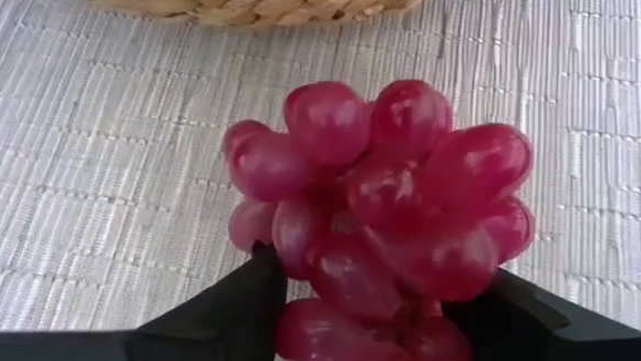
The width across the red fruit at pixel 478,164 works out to 0.7 inches.
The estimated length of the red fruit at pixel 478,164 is 1.1 inches.
